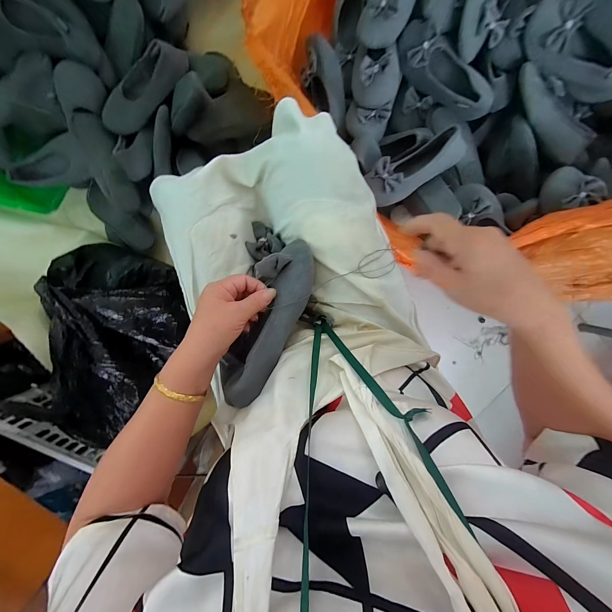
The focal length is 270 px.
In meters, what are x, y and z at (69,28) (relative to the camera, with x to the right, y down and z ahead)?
(-0.500, -0.588, 0.564)

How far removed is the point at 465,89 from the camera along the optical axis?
0.569 meters

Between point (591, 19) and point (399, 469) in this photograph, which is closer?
point (399, 469)

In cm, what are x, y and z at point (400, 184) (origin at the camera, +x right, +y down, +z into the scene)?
(19.8, -25.3, 55.6)

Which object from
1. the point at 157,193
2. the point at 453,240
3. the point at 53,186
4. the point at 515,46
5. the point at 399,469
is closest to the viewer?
the point at 399,469

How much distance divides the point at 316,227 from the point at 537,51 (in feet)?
2.038

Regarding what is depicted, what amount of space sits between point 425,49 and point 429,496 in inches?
30.91

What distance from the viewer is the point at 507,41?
0.551 m

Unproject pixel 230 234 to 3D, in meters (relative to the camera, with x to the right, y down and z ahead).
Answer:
(-0.114, -0.108, 0.400)

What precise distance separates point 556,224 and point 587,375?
0.419 metres

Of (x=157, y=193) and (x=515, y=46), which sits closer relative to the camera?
(x=157, y=193)

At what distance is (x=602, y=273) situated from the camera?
58.9cm

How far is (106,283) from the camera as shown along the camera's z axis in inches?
26.31

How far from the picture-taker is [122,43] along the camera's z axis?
0.623 m

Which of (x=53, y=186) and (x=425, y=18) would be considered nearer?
(x=425, y=18)

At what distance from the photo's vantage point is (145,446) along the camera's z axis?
0.292 m

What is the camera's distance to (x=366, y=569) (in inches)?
6.19

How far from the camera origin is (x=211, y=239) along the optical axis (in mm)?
388

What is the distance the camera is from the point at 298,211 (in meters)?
0.373

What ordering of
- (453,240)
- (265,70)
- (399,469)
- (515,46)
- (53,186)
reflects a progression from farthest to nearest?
1. (53,186)
2. (515,46)
3. (265,70)
4. (453,240)
5. (399,469)

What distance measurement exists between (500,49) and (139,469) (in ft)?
3.179

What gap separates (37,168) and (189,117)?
46.2cm

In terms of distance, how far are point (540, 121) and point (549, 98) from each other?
0.041 m
